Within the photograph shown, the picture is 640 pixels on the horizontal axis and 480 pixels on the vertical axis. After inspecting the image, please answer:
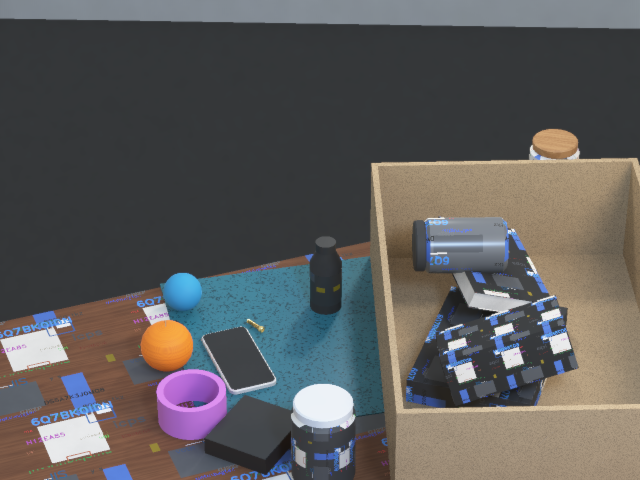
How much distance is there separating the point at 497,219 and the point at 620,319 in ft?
0.887

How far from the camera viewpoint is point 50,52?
5.420 metres

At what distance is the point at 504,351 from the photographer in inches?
101.41

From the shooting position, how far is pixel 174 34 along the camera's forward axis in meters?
5.508

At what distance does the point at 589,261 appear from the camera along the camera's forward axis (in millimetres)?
2995

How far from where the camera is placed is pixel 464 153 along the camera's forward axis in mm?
4959

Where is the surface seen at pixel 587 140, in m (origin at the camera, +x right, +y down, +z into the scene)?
(0.688, -0.256, 5.011)

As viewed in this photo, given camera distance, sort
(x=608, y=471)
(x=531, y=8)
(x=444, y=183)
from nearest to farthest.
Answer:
(x=608, y=471) → (x=444, y=183) → (x=531, y=8)

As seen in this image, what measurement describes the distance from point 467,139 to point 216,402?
2.488 metres

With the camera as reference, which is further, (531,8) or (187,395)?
(531,8)

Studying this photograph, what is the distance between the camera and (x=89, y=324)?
2867 millimetres

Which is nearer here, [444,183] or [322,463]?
[322,463]

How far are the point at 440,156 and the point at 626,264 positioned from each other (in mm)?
1987

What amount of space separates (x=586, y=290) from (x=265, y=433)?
0.602 metres

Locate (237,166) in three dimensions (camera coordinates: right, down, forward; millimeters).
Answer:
(-208, -185, 4909)

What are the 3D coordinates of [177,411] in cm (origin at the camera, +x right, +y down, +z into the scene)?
(-19.2, 23.1, 261.8)

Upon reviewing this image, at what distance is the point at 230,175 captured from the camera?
15.989ft

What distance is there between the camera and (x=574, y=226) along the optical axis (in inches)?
117.40

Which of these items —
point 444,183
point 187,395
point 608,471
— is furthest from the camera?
point 444,183

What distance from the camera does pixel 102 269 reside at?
4.528 meters

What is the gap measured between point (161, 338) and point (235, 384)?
12.2cm

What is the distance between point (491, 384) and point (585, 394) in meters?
0.192

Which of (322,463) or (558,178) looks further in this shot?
(558,178)
